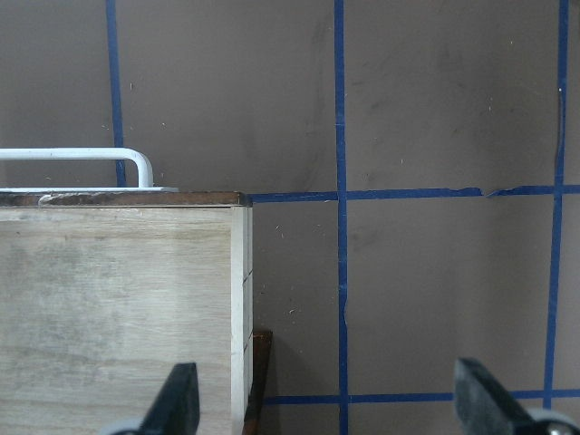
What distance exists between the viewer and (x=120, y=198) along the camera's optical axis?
29.1cm

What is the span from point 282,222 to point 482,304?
0.805 ft

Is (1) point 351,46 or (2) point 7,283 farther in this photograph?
(1) point 351,46

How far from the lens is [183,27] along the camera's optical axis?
0.445m

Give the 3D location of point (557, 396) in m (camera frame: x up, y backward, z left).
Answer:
(-0.207, -0.488, -0.311)

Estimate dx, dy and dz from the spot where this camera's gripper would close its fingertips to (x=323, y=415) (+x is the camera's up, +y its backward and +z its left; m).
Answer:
(-0.174, -0.334, -0.026)

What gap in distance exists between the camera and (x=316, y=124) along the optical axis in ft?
1.494

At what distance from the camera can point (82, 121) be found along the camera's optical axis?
0.459m

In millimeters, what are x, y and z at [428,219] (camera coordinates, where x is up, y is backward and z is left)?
(-1, -466, -152)

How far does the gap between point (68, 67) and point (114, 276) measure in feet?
0.825

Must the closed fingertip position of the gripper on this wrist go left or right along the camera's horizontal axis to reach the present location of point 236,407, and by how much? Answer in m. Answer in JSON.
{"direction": "left", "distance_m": 0.052}

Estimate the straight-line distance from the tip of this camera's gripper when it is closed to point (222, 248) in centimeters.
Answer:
20.3

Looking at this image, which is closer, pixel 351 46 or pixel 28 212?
pixel 28 212

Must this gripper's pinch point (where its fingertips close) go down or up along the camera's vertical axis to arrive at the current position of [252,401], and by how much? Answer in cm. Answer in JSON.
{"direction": "down", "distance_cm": 8.6}

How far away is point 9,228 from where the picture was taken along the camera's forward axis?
0.354 meters

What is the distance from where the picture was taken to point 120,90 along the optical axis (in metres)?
0.454

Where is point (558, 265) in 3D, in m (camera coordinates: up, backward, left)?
(-0.052, -0.470, -0.300)

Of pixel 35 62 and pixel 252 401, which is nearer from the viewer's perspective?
pixel 252 401

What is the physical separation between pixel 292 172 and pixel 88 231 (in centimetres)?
21.2

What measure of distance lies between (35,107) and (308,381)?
432 mm

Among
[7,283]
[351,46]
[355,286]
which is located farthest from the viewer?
[355,286]

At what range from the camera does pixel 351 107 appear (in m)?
0.453

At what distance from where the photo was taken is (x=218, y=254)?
0.349m

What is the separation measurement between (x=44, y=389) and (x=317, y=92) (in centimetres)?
37.9

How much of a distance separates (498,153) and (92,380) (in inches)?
17.95

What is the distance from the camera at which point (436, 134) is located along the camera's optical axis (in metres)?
0.455

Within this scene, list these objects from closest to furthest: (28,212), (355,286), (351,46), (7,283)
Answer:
(28,212) < (7,283) < (351,46) < (355,286)
